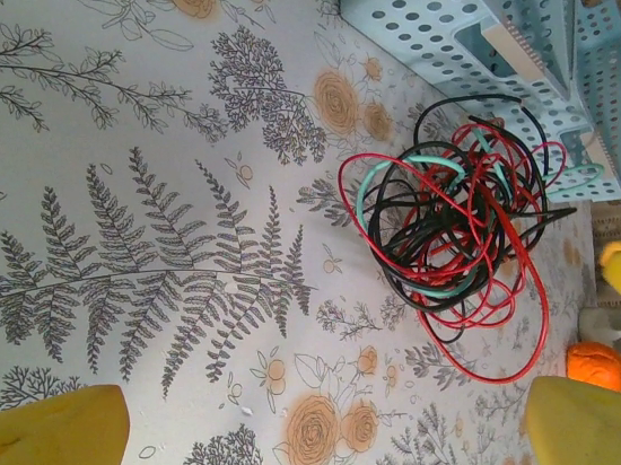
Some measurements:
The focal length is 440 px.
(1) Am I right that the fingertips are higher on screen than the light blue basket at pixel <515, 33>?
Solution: no
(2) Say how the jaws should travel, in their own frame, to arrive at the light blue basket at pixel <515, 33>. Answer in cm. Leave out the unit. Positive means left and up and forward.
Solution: (-12.2, +7.1, +23.7)
